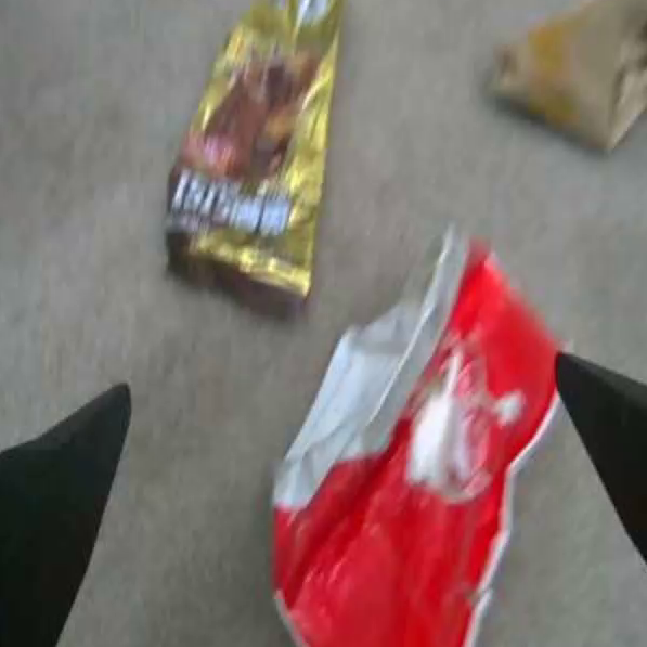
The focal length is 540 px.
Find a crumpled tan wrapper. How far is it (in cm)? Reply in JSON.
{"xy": [628, 43], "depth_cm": 35.2}
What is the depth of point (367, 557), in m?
0.183
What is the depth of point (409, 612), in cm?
18.6
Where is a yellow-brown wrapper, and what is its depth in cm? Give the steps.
Pixel: (259, 158)
Opposite edges: (195, 114), (328, 130)
Size in the image = √((328 - 195)² + (130 - 114)²) = 134 px
True size ≈ 7.3 cm
Depth = focal length · true size / size in the image = 540 · 7.3 / 134 = 29.4 cm
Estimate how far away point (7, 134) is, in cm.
27.6
